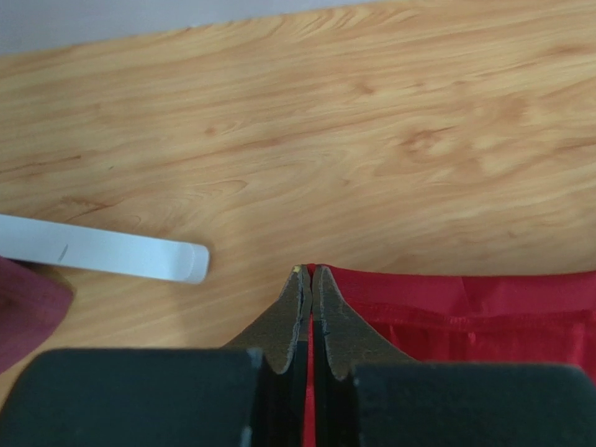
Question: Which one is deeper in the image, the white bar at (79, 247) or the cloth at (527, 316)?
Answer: The cloth

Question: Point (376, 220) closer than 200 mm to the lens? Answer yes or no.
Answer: No

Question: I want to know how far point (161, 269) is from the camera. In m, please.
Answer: 0.299 m

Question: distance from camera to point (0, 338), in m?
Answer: 0.284 m

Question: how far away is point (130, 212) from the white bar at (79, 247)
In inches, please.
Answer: 1.8 in

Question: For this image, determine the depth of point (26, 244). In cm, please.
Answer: 28.5 cm

